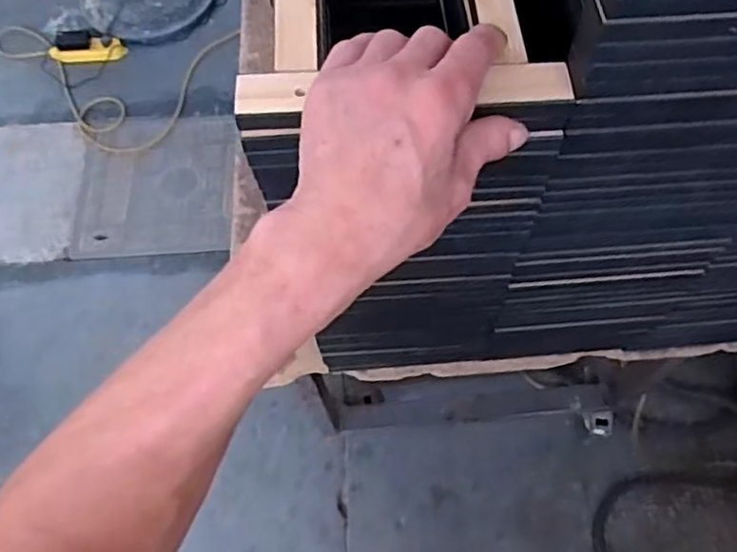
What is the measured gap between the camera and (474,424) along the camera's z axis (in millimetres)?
1439

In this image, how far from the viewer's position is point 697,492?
143.2cm

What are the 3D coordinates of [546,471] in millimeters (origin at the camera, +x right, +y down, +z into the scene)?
(379, 413, 1437)

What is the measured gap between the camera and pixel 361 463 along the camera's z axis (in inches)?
58.34

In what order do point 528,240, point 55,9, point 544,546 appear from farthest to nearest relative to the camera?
point 55,9 > point 544,546 > point 528,240

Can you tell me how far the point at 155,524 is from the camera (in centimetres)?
30.8

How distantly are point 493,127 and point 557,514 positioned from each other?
49.68 inches

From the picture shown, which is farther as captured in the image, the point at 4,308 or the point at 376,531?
the point at 4,308

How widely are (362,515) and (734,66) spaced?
1.286 meters

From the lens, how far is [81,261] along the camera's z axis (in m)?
1.748

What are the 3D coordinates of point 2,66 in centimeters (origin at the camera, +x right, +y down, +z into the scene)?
(-113.4, -65.3, 209.7)

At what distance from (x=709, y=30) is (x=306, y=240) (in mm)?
210

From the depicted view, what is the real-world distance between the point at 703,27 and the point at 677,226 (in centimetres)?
24.0

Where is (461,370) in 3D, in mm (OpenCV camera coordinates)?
(116, 115, 833)

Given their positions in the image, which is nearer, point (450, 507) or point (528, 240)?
point (528, 240)

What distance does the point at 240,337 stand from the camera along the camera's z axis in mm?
294

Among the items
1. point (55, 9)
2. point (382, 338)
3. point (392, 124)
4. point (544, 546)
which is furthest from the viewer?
point (55, 9)

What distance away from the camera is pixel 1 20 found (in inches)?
84.90

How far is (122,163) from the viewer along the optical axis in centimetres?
189.8

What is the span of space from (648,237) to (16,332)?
5.131ft

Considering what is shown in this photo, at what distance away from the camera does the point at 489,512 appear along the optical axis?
4.622 feet

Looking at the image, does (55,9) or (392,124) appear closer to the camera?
(392,124)

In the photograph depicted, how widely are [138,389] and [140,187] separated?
5.518ft
